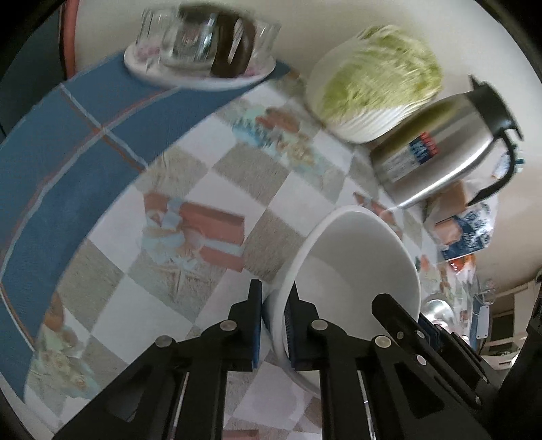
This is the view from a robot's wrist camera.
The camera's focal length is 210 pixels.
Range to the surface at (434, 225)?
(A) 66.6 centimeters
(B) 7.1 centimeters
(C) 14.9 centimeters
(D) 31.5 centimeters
D
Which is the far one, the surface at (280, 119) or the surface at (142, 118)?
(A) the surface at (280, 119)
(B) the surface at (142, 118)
A
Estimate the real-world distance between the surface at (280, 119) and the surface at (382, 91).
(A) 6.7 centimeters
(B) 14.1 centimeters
B
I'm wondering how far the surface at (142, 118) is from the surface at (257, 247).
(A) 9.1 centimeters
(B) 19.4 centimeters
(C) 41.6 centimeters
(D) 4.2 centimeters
B
